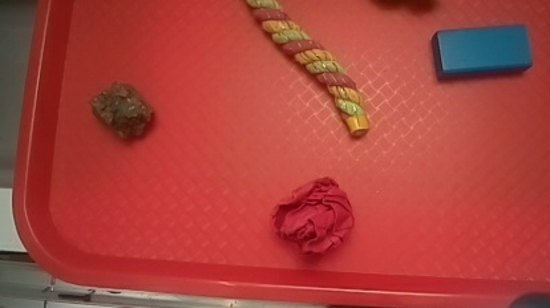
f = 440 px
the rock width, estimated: 1.5 in.
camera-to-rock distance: 10.9 in.
